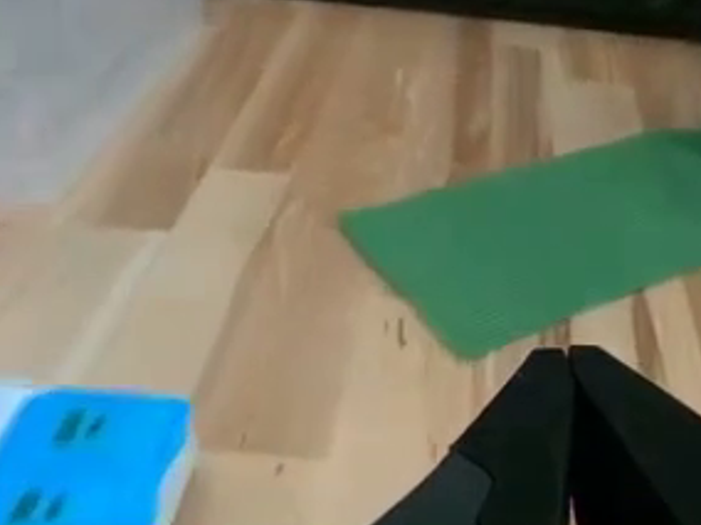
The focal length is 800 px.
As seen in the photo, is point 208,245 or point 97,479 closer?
point 97,479

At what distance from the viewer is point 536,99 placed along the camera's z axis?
458mm

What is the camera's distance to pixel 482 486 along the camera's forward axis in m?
0.07

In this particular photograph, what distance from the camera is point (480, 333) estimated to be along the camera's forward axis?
0.30 meters

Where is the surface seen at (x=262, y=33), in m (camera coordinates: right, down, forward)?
(-0.054, -0.148, 0.525)

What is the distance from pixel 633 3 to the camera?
537 mm

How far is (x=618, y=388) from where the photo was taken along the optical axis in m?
0.09

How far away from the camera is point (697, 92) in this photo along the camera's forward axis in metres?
0.47

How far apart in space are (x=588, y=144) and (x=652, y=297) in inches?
5.02

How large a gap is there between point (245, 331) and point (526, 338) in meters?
0.11

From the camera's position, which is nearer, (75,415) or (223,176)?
(75,415)

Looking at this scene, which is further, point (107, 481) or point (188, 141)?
point (188, 141)

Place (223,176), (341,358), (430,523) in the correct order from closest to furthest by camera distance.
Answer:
(430,523)
(341,358)
(223,176)

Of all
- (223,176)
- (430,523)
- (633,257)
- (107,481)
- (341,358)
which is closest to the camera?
(430,523)

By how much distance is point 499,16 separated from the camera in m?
0.55

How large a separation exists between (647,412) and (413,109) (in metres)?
0.38

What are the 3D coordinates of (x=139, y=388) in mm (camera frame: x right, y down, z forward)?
(-70, 43, 287)

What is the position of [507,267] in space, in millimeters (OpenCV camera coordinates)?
(68, 2, 336)

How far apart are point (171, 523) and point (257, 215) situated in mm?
156

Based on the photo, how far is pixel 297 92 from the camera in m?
0.46

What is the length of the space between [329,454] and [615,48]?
38.0cm

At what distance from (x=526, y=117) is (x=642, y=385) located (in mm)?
375

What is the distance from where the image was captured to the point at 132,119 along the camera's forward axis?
0.43 meters
